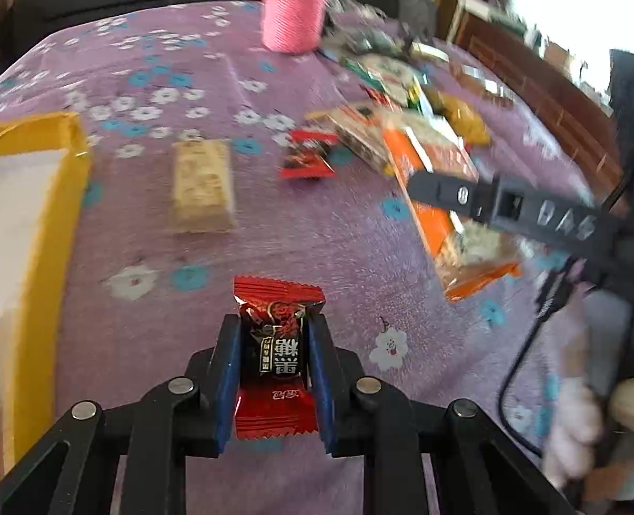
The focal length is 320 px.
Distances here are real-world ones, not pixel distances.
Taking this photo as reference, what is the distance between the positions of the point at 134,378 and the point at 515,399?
0.22m

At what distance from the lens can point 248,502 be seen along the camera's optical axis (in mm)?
109

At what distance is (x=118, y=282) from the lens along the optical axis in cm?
15.2

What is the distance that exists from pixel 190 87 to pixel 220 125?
7.0 centimetres

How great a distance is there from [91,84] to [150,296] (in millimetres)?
234

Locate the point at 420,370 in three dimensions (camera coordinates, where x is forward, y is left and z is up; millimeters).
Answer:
(163, -57, -61)

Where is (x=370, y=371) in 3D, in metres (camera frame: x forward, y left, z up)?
(0.157, -0.028, -0.058)

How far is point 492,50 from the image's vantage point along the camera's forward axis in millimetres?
937

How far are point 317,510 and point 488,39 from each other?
1.44m

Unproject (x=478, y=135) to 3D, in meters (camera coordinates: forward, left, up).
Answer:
(0.300, -0.177, 0.126)

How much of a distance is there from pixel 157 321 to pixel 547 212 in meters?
0.17

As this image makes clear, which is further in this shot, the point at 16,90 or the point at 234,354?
the point at 16,90

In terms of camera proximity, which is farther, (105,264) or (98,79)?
(98,79)

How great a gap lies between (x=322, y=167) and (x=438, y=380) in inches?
6.09

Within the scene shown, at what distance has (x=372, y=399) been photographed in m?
0.07

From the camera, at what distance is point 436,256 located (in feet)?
0.52

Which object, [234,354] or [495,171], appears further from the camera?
[495,171]

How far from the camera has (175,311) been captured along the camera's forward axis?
152mm

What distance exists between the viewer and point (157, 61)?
0.997 ft

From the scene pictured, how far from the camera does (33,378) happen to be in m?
0.09

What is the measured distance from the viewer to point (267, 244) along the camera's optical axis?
7.41 inches

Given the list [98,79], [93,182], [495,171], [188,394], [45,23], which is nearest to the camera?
[188,394]

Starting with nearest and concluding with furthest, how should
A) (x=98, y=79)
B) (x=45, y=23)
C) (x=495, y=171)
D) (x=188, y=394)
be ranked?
(x=188, y=394) → (x=98, y=79) → (x=495, y=171) → (x=45, y=23)
